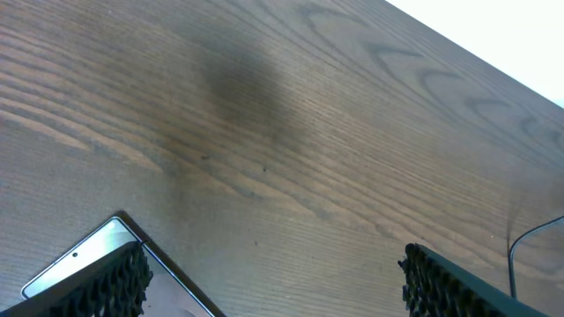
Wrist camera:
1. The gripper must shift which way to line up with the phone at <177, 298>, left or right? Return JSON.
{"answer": "left"}
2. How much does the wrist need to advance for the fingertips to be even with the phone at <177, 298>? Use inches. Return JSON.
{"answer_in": 3.7}
